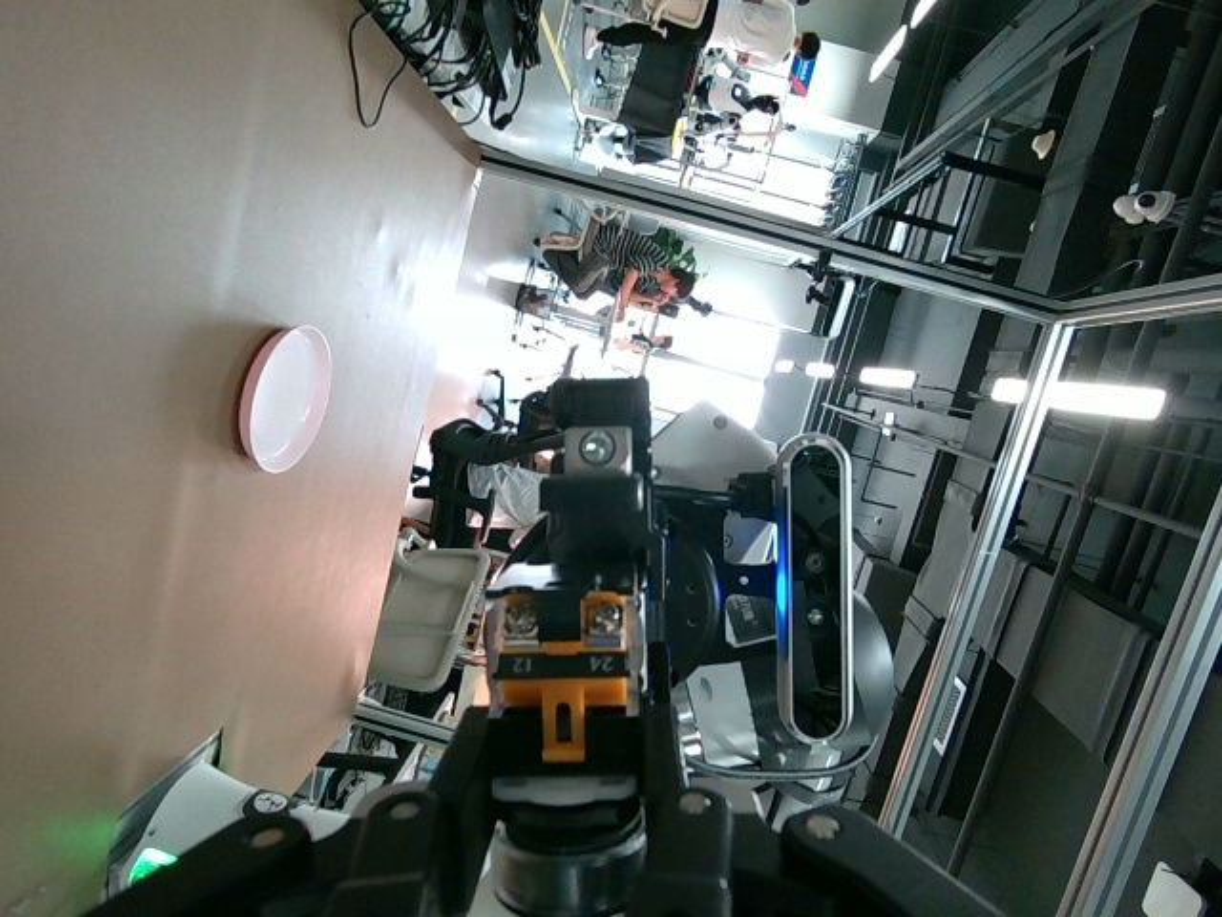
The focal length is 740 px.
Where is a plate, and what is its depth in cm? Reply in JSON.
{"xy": [287, 390], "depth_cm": 90.8}
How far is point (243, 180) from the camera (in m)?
0.742
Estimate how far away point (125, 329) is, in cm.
63.2
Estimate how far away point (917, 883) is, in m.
0.095
